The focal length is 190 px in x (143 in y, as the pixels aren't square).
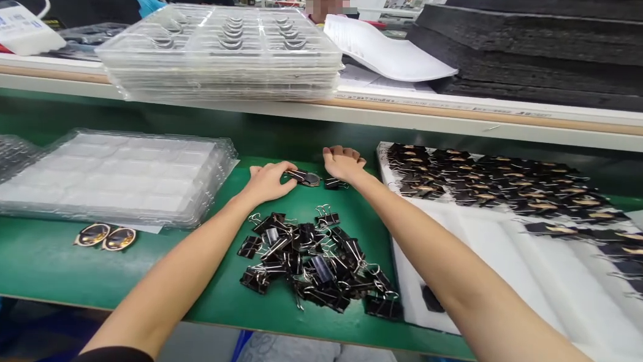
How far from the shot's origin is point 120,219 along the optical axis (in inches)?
11.10

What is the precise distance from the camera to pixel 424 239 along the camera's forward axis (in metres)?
0.268

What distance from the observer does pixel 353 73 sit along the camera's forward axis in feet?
1.041

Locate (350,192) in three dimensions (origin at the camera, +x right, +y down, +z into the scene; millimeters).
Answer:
(63, 34, 458)

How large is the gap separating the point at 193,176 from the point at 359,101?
0.335 meters

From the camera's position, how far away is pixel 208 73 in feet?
0.532

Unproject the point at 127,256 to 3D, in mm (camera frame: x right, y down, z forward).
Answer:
(-310, 162, 277)

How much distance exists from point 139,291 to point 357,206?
38.3 centimetres

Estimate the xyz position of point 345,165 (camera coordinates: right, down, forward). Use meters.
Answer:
(0.047, -0.044, 0.412)

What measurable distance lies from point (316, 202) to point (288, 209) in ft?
0.207

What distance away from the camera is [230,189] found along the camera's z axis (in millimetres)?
396

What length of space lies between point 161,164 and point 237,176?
0.154 m

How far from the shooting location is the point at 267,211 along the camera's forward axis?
373mm

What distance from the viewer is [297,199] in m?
0.410

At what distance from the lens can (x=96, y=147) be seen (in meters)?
0.328

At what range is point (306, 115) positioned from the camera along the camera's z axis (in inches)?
11.14

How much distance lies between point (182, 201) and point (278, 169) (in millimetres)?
189

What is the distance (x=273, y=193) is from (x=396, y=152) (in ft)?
1.052
